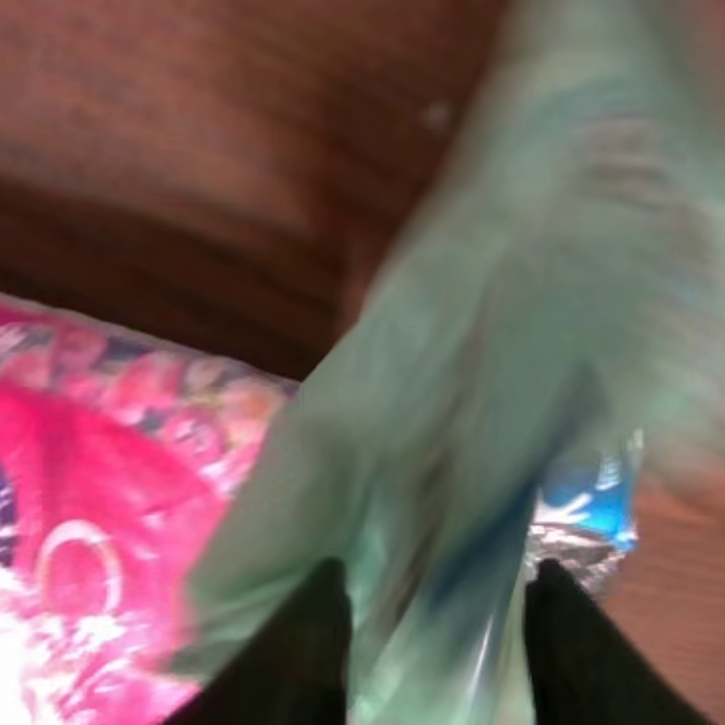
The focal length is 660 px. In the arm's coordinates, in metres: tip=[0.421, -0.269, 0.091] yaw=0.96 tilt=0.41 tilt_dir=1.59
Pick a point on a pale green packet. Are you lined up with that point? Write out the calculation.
Pale green packet: at (627, 288)
Going straight down, the gripper lands at: (318, 413)
Offset right in the image ~ 0.094 m
Offset up in the image ~ 0.033 m
Image right, in the arm's axes = (cos(yaw), sin(yaw)) = (cos(0.96), sin(0.96)) = (0.574, 0.819)
Image up, in the arm's axes = (-sin(yaw), cos(yaw)) = (-0.819, 0.574)
Move = offset right * image right + offset up * image up = 0.094 * (0.574, 0.819) + 0.033 * (-0.819, 0.574) = (0.027, 0.096) m
New position = tip + move = (0.421, -0.269) + (0.027, 0.096) = (0.448, -0.173) m
Distance to move = sqrt(0.027**2 + 0.096**2) = 0.100 m
Lined up (within 0.02 m)? 0.100 >= 0.02, so no
